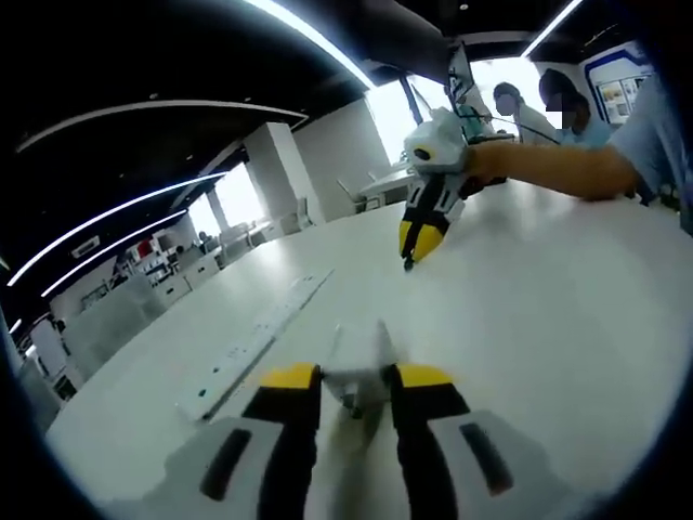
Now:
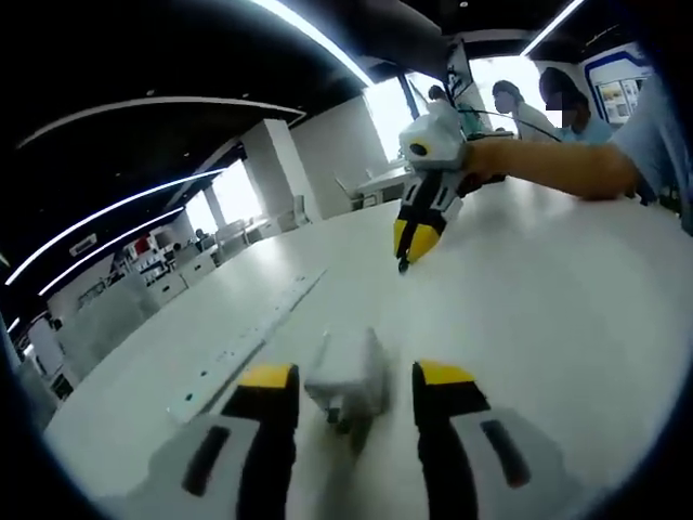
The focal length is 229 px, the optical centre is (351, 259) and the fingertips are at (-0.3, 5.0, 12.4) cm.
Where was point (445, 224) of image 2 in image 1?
[448, 225]
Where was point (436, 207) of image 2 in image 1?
[440, 209]
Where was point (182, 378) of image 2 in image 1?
[192, 375]
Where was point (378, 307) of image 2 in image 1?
[385, 303]
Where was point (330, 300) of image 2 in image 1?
[339, 298]
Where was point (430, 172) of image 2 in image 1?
[433, 176]
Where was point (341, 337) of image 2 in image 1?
[352, 330]
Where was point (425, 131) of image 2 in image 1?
[428, 137]
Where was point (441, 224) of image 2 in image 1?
[444, 225]
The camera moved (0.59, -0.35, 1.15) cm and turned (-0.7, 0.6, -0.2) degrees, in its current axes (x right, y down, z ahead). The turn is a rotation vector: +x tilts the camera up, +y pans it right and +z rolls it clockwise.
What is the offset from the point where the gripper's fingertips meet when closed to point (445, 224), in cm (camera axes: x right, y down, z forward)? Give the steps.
Match in image 1: (448, 225)
Lens distortion: small
Corrected for the turn = (448, 225) rotated by (0.7, -0.6, 0.2) degrees = (445, 223)
Shift in y = 223 − 224 = -1 px, too small to triangulate
Depth ≈ 25.2 cm
Right of the camera ≈ 11.2 cm
Down from the camera ≈ -4.1 cm
Offset = (right, down, depth) − fingertips = (11.2, -4.1, 25.2) − (-0.3, 5.0, 12.4) = (11.5, -9.1, 12.8) cm
Is that point where the fingertips would close? no
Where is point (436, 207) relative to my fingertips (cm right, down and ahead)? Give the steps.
Match in image 1: (440, 209)
Lens distortion: small
Corrected for the turn = (440, 209) rotated by (0.7, -0.6, 0.2) degrees = (438, 207)
Shift in x = 438 − 436 = 2 px, too small to triangulate
Depth ≈ 25.3 cm
Right of the camera ≈ 10.2 cm
Down from the camera ≈ -6.1 cm
Offset = (right, down, depth) − fingertips = (10.2, -6.1, 25.3) − (-0.3, 5.0, 12.4) = (10.5, -11.1, 12.9) cm
Is that point where the fingertips would close? no
